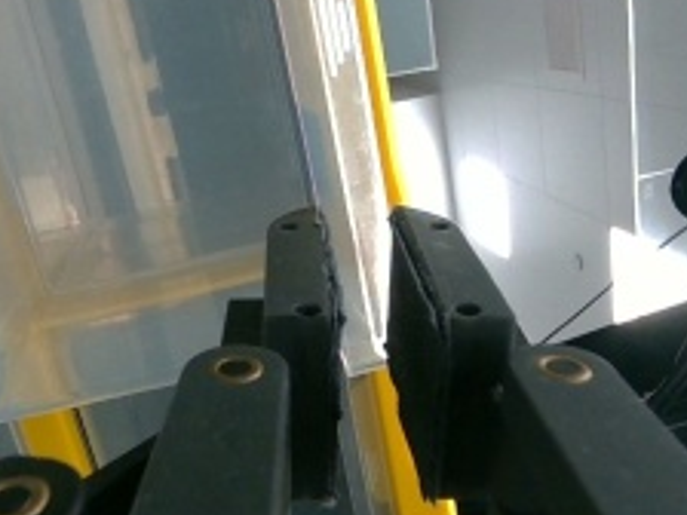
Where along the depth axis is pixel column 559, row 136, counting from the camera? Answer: Estimated at 2.64 m.
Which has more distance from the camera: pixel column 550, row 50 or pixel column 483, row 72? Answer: Pixel column 483, row 72 sits farther back.
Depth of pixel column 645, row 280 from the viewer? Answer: Looks like 2.26 m.
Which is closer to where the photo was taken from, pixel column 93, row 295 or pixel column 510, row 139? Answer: That would be pixel column 93, row 295.
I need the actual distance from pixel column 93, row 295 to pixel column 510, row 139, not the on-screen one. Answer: It comes to 2.98 m.
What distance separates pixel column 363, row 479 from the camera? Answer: It's about 0.19 m away.
